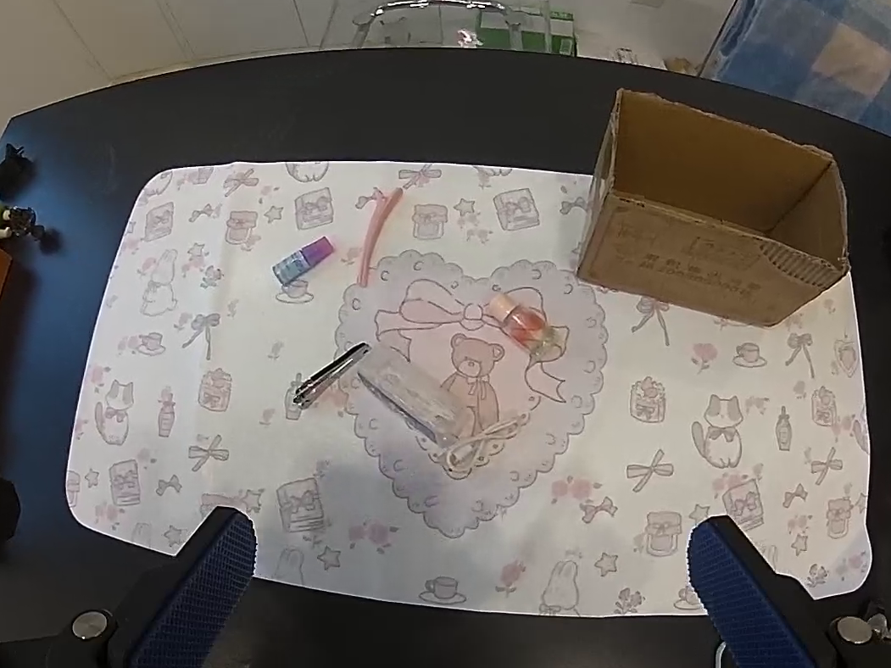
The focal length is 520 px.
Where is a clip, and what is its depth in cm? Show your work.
Position in the image: (333, 375)
Opposite edges: (293, 404), (363, 342)
Size in the image = sqrt((363 - 293)^2 + (404 - 342)^2) = 94 px
Actual size: about 7.9 cm
Distance from the camera = focal length * actual size / size in the image = 520 * 7.9 / 94 = 43.7 cm
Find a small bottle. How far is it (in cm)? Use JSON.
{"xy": [526, 324], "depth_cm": 42.6}
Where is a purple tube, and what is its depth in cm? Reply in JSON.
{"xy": [301, 260], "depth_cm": 43.2}
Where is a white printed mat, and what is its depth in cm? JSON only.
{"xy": [197, 305], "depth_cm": 44.4}
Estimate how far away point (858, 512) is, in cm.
41.9
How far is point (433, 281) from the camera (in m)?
0.445
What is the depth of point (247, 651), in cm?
40.0
